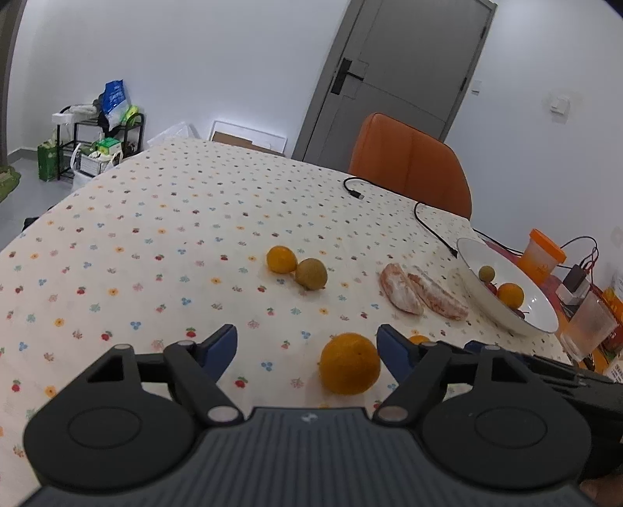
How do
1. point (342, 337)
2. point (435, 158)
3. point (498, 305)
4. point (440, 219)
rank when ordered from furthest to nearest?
point (435, 158) > point (440, 219) > point (498, 305) > point (342, 337)

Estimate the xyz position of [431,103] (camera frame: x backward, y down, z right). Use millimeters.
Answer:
(-1549, -1002, 788)

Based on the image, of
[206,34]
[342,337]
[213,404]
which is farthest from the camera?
[206,34]

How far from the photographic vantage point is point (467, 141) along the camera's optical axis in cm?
143.9

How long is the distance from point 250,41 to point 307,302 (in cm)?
171.9

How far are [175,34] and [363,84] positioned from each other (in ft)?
3.967

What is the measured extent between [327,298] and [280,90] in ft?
5.380

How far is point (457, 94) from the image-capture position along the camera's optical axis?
59.00 inches

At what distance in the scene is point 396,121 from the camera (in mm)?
716

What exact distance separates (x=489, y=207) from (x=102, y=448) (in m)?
1.535

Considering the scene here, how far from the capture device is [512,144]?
1080 millimetres

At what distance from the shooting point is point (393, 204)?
53.8cm

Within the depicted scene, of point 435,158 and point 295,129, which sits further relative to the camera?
point 295,129

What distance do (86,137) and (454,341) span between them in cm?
228.6

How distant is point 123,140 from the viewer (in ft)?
4.726

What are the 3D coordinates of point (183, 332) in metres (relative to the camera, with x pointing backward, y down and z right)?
(-0.173, 0.047, -0.082)

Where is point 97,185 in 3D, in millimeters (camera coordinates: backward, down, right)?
(-267, -87, -249)

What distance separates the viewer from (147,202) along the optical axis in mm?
276

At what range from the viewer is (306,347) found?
7.83 inches

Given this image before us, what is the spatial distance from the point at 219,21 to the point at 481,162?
5.576 feet

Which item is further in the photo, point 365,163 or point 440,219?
point 365,163

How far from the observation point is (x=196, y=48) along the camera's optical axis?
50.79 inches

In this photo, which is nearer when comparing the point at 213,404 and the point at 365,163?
the point at 213,404
